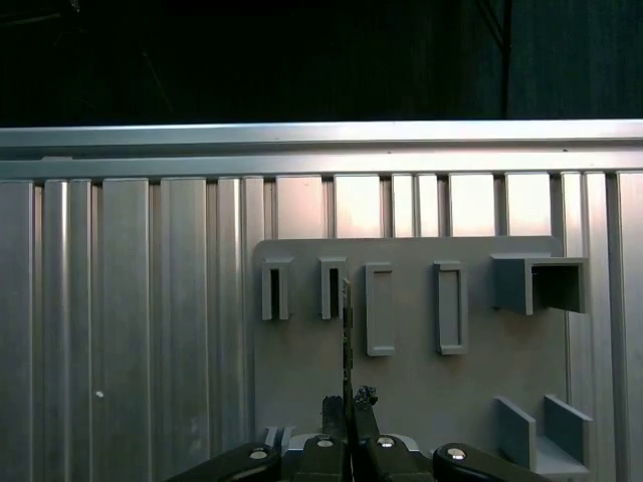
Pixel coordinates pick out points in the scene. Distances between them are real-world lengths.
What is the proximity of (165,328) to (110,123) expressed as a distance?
1.042m

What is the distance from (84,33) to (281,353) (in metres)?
1.241

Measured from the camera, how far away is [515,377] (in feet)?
0.872

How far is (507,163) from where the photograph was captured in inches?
10.88

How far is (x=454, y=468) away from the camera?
11.8 centimetres

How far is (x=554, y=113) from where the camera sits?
44.00 inches

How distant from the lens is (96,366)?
26.8cm

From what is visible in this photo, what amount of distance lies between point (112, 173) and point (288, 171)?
0.122m

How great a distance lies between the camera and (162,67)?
3.609 ft

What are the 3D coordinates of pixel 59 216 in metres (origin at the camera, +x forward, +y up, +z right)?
(0.270, 0.021, -0.178)

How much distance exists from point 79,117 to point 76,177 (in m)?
1.006

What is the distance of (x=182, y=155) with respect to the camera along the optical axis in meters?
0.277

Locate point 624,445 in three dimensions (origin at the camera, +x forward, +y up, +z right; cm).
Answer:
(27.0, -13.6, 20.9)

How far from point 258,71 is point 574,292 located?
105.9cm

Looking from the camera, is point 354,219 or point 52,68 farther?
point 52,68

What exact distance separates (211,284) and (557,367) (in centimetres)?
24.0

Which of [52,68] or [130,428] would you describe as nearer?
[130,428]

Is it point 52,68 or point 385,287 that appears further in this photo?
point 52,68

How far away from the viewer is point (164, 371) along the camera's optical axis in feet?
0.880

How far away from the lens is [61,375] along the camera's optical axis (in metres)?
0.267

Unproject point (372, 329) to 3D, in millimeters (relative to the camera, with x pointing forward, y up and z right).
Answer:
(254, -53, 33)
